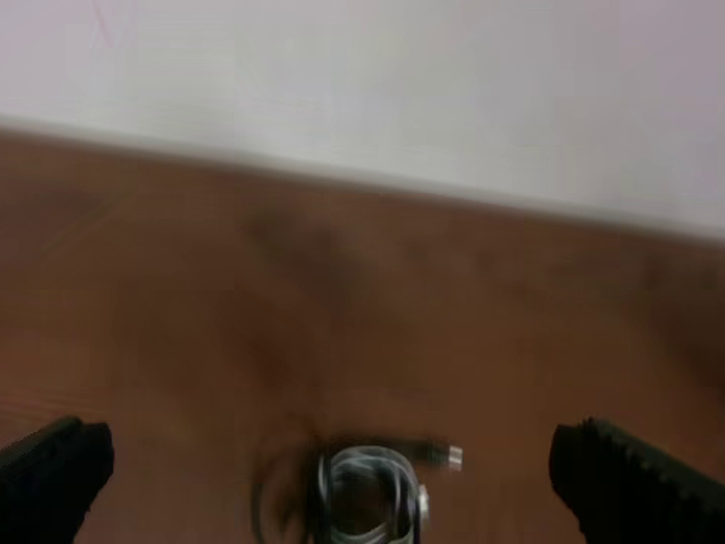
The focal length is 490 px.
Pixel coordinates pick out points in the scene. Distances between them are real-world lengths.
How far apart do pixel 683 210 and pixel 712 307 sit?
13.6cm

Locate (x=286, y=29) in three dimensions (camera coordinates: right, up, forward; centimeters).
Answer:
(-7.6, 24.1, 48.2)

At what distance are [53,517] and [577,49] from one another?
1.834 ft

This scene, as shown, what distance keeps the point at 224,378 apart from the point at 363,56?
0.357 metres

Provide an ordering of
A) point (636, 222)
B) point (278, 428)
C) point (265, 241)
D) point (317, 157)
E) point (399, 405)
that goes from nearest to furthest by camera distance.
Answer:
point (278, 428) → point (399, 405) → point (265, 241) → point (317, 157) → point (636, 222)

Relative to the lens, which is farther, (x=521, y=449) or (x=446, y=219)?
(x=446, y=219)

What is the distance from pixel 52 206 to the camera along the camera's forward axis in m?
0.540

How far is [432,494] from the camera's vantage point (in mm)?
469

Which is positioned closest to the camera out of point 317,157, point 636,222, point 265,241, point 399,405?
point 399,405

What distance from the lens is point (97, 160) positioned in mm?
586

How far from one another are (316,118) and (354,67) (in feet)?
0.270

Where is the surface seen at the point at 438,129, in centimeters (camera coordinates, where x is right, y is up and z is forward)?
(8.9, 16.8, 58.4)

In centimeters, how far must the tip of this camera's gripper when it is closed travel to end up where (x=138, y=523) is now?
40.0

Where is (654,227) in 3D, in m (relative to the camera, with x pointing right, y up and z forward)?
(0.423, 0.065, 0.733)

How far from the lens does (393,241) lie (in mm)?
618

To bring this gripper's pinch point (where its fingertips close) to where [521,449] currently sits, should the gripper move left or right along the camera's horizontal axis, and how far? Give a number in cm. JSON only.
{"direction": "right", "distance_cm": 17.0}

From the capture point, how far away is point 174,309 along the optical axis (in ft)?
1.669

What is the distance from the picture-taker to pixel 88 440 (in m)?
0.093

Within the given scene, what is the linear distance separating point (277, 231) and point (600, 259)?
433 mm

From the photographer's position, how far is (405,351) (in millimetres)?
543

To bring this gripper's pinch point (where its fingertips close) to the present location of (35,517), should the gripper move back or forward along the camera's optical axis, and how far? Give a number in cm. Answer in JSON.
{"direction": "back", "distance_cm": 1.7}

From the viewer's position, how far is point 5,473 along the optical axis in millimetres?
70

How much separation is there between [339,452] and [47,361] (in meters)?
0.294

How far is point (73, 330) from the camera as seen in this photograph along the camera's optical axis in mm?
473

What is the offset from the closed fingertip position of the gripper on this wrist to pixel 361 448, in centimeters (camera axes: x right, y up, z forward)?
(0.5, -13.4, 37.3)

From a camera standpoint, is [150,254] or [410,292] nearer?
[150,254]

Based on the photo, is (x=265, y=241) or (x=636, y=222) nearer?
(x=265, y=241)
